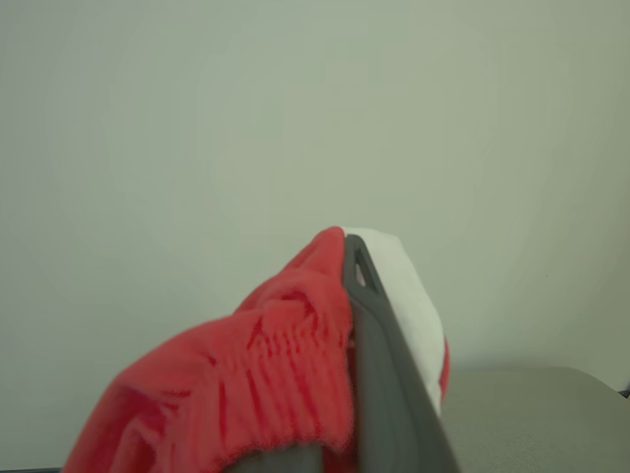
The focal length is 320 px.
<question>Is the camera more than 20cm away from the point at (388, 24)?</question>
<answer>Yep</answer>
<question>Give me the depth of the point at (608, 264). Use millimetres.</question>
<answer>616mm</answer>
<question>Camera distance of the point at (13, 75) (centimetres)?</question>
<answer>36.5cm</answer>
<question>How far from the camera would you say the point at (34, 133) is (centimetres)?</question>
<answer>39.7cm</answer>
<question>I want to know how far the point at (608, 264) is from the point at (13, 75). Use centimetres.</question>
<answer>99.2cm</answer>
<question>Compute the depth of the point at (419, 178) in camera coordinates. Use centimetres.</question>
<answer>50.2cm</answer>
